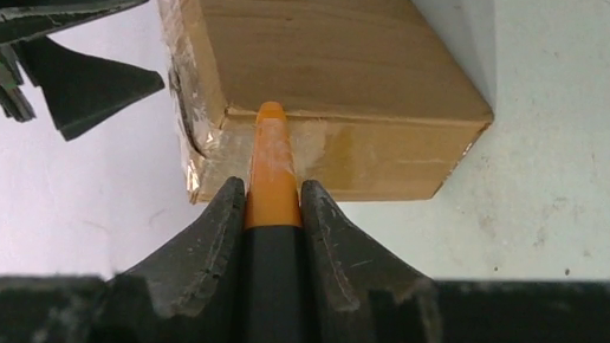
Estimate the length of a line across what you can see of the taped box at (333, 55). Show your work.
Physical span ≈ 17.5 cm
Endpoints: (171, 57), (451, 55)
Span in the image = √((451 − 171)² + (57 − 55)²) = 280 px
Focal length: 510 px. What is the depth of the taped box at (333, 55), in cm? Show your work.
Distance = focal length × physical span ÷ span in the image = 510 × 17.5 ÷ 280 = 31.9 cm
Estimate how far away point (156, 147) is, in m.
0.859
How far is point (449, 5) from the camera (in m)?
0.331
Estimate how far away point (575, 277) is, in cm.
24.5
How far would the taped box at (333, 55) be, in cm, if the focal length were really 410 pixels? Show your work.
Distance = focal length × physical span ÷ span in the image = 410 × 17.5 ÷ 280 = 25.6 cm
